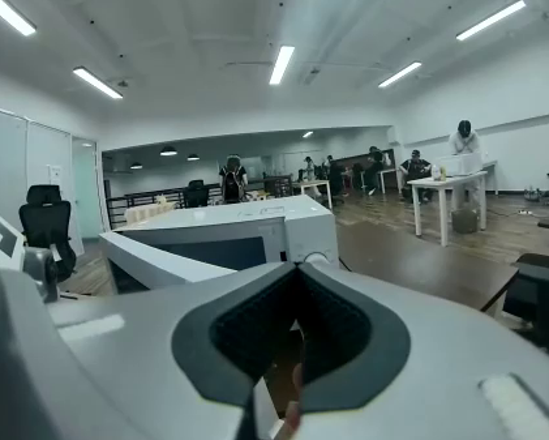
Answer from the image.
more distant of the microwave at pixel column 261, row 226 / the surface at column 377, row 110 ... The surface at column 377, row 110
more distant of the surface at column 335, row 47 / the surface at column 308, row 191 ... The surface at column 308, row 191
more distant of the surface at column 144, row 95 / the surface at column 372, row 269 ... The surface at column 144, row 95
more distant of the surface at column 291, row 253 / the surface at column 115, row 179 ... The surface at column 115, row 179
distance from the microwave at pixel column 261, row 226 to the surface at column 372, row 269 ... 0.44 meters
the surface at column 335, row 47 to the surface at column 377, row 110 straight line ... 2.81 meters
